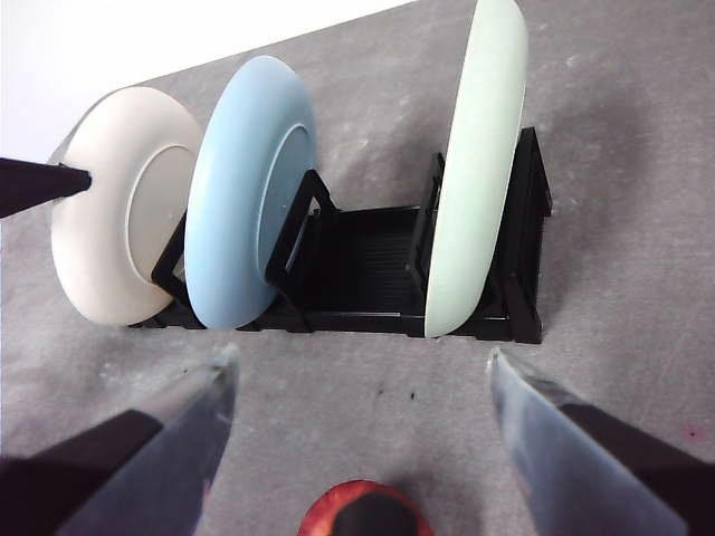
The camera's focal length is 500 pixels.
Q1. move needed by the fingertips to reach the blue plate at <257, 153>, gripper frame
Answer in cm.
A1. 6.4 cm left; 2.7 cm up; 18.6 cm forward

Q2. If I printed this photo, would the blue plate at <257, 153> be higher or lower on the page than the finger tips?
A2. higher

